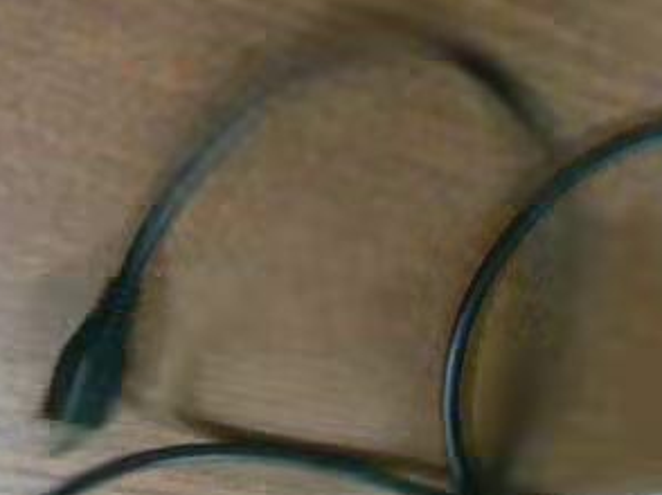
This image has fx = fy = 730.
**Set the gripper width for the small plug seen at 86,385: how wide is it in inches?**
~0.7 in

